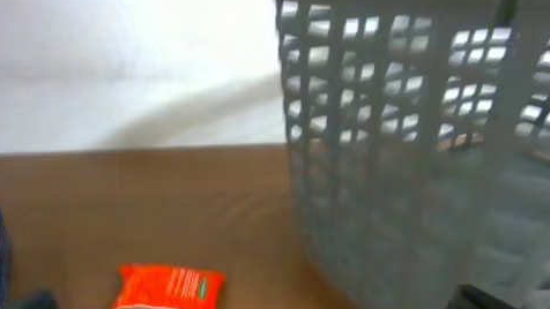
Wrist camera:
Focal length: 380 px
How far from the camera would you say the container at (414, 175) is?
=> The container at (414, 175) is at a depth of 8.1 in.
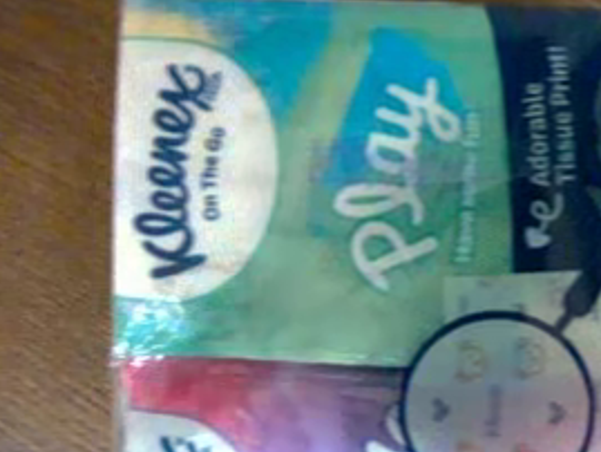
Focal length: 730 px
How far from the camera would you say the tissue pack at (374, 182) is?
=> The tissue pack at (374, 182) is at a depth of 3.9 in.
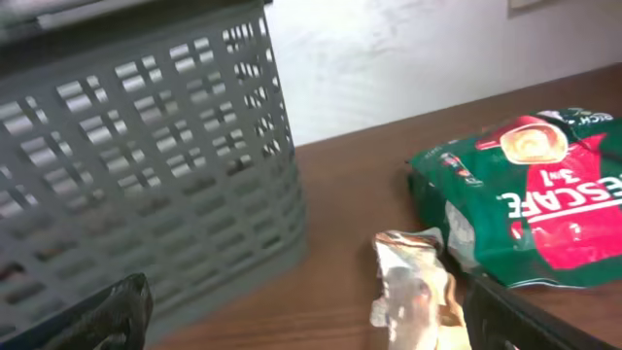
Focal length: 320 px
How far from the camera would you say the point at (578, 297) is?
=> The point at (578, 297) is at a depth of 9.3 in.
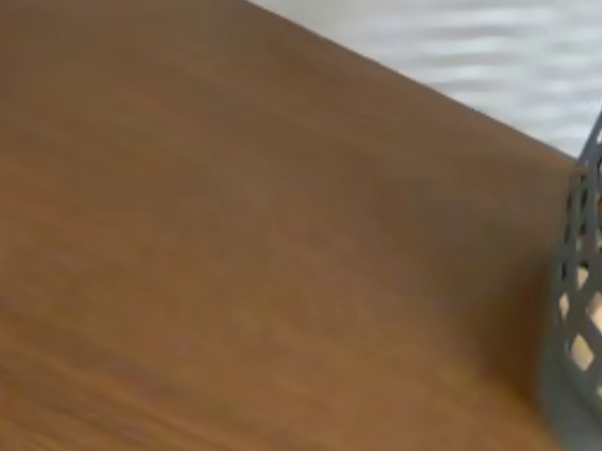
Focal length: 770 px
How far from the camera would you say the point at (185, 88) is?
=> The point at (185, 88) is at a depth of 19.4 in.
